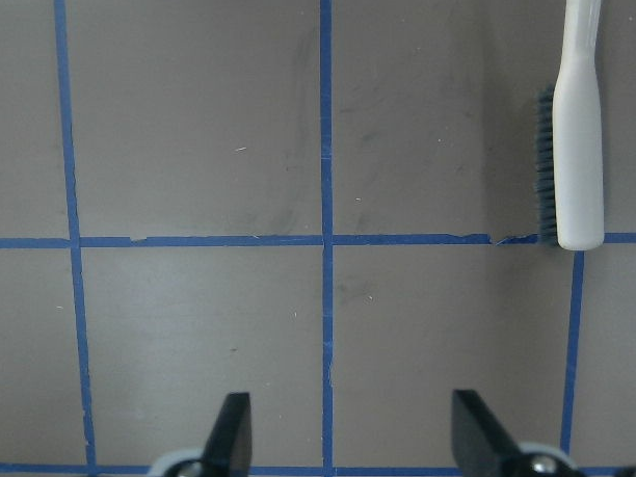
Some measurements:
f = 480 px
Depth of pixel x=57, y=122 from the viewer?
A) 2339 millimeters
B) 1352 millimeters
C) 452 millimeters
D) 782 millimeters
C
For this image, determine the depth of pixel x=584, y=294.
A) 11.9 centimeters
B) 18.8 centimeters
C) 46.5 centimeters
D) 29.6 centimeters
C
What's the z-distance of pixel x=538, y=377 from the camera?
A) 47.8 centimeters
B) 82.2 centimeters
A
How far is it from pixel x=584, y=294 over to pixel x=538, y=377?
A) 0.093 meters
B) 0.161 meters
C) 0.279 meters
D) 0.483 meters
A
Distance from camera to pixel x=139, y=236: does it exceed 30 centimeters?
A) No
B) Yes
B
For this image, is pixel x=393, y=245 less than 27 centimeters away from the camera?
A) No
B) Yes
A
